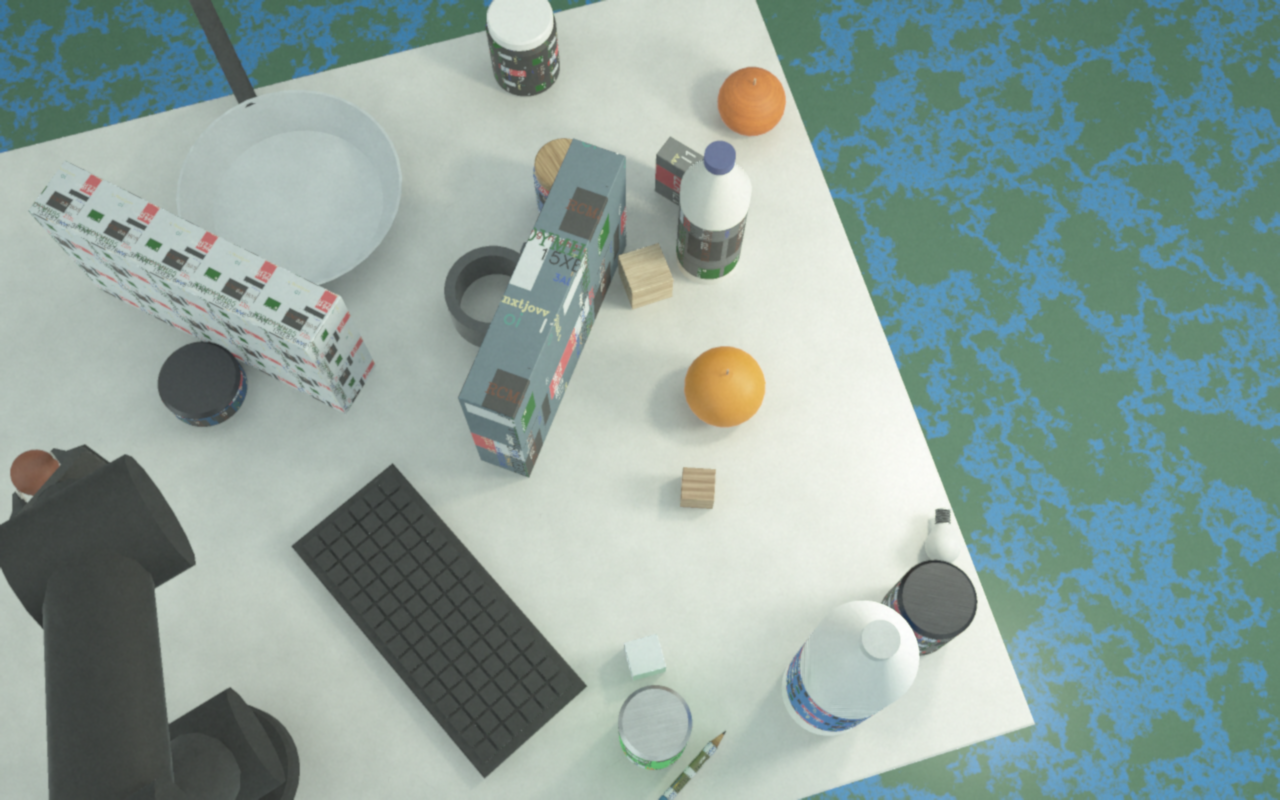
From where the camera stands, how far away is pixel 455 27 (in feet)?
7.685

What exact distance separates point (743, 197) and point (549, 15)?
0.321 m

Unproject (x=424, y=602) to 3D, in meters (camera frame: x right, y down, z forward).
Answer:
(-0.212, 0.199, 1.347)

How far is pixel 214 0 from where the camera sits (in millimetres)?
2357

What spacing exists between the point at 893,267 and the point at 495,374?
1128 millimetres

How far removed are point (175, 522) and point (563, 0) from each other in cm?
152.7

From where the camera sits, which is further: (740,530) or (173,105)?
(173,105)

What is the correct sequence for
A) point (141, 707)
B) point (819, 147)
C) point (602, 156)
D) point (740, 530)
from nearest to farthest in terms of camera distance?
point (141, 707)
point (602, 156)
point (740, 530)
point (819, 147)

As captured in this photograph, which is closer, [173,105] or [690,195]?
[690,195]

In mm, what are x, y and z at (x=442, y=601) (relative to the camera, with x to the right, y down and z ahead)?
(-194, 198, 1344)

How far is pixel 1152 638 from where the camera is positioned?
200.9cm

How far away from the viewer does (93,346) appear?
1.447 m

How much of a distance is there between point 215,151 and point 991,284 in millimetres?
1245

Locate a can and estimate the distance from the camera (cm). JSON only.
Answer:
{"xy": [934, 603], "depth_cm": 125.2}

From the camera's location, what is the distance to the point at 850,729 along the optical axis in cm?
130.4

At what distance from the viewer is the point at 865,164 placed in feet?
7.417

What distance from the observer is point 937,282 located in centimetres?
219.2

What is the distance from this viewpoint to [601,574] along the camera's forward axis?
4.497 feet
